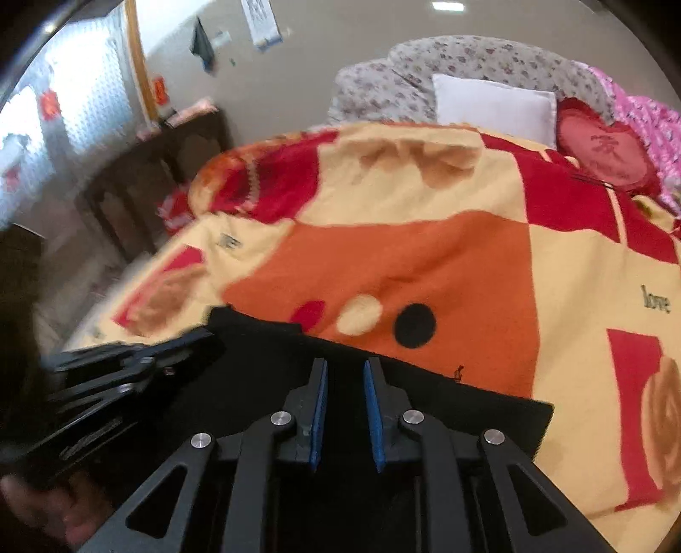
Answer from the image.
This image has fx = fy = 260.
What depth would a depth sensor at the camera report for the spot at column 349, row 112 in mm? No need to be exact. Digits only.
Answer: 803
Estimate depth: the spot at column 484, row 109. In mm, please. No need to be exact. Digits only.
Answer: 517
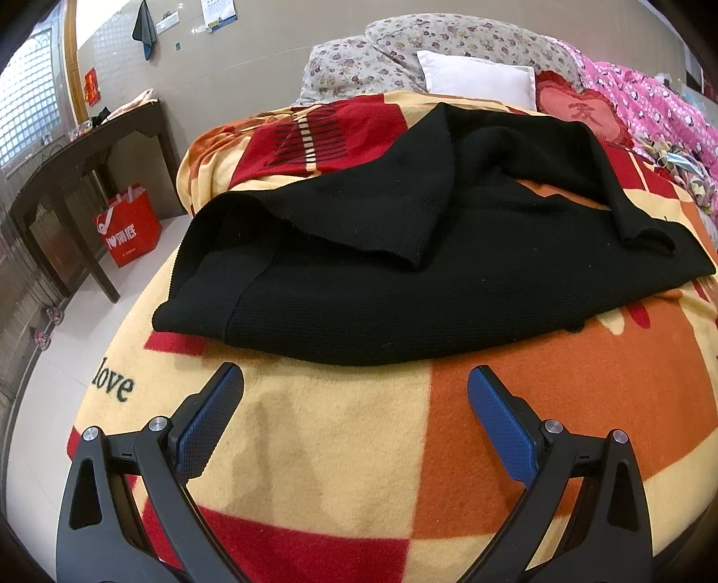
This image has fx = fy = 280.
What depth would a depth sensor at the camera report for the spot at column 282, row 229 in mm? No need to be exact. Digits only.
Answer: 175
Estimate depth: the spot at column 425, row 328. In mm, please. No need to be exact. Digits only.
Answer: 125
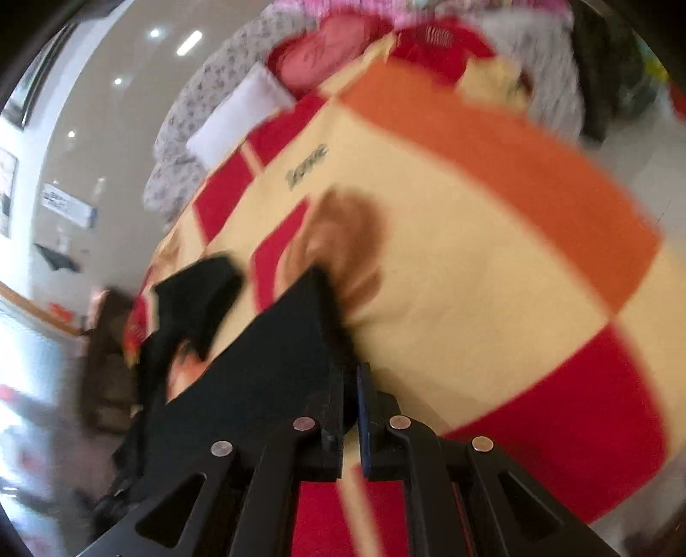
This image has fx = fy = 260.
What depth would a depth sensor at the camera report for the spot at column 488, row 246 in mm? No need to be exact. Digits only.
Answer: 107
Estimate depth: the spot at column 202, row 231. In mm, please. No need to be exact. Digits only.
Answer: 343
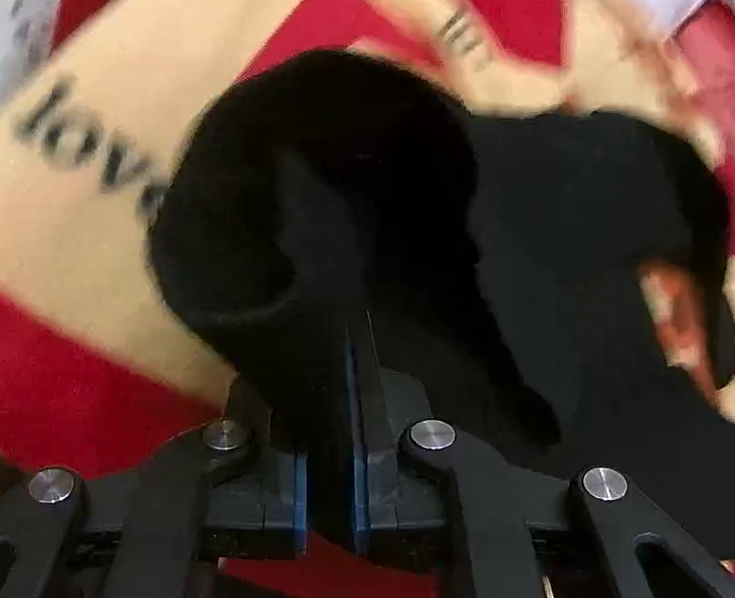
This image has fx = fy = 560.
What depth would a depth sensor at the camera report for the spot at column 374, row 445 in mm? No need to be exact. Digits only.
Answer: 83
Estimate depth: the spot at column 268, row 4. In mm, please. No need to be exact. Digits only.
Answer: 209
